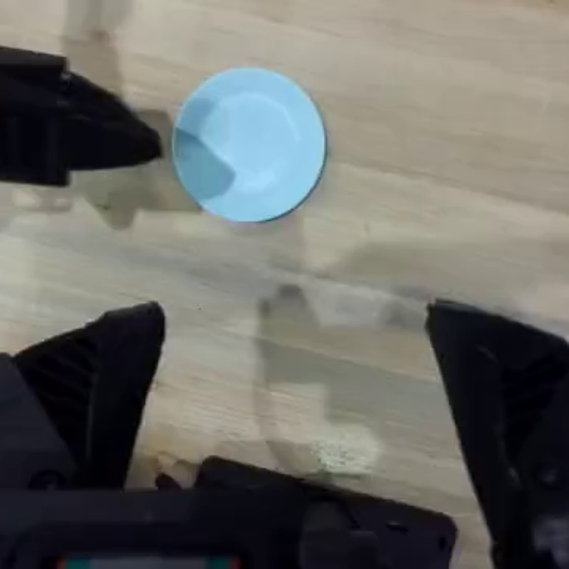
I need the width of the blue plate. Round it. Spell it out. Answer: twelve centimetres
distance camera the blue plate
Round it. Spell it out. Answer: forty-three centimetres
